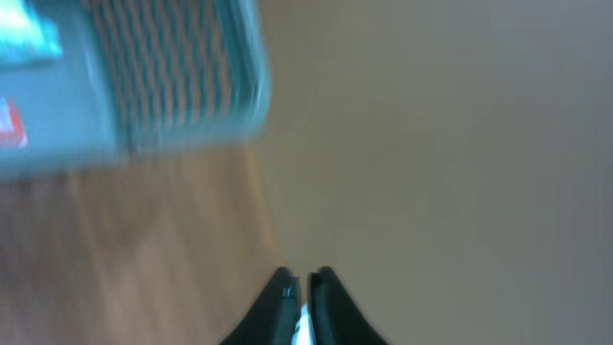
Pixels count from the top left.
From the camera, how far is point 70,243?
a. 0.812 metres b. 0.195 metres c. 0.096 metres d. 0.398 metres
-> d
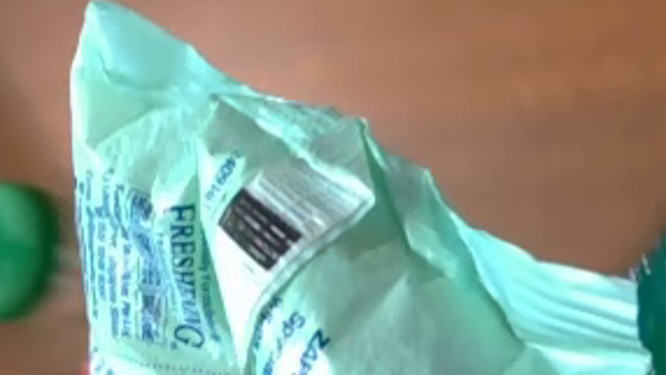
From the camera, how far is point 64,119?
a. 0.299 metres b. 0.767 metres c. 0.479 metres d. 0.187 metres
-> c
